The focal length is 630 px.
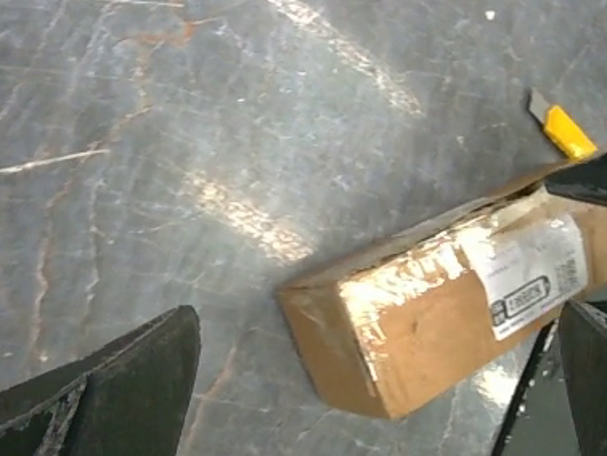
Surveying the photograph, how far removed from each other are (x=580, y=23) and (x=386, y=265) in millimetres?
309

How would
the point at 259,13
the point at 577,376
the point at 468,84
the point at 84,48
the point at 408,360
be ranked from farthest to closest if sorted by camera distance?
the point at 468,84, the point at 259,13, the point at 84,48, the point at 408,360, the point at 577,376

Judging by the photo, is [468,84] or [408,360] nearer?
[408,360]

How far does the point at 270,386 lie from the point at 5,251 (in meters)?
0.14

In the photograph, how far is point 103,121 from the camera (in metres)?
0.33

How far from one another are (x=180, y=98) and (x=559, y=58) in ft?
0.94

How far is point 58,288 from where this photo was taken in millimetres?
310

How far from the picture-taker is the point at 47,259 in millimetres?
309

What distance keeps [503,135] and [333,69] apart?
0.13m

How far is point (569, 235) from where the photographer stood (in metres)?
0.34

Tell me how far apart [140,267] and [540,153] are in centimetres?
28.5

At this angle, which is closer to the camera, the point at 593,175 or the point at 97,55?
the point at 593,175

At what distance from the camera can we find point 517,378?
40.9 cm

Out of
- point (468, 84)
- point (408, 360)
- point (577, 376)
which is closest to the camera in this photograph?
point (577, 376)

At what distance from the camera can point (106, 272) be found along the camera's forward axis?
1.045ft

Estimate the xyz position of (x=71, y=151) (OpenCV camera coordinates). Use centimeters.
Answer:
(-11.0, -3.6, 31.9)

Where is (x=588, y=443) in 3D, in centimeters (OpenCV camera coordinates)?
(5.8, 4.4, 12.1)

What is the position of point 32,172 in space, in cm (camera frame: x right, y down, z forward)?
(-12.5, -2.6, 31.1)

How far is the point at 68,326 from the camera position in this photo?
0.31 m

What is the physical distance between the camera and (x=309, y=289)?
12.15 inches

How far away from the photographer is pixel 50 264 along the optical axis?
0.31m

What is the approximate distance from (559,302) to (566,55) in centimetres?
22.3
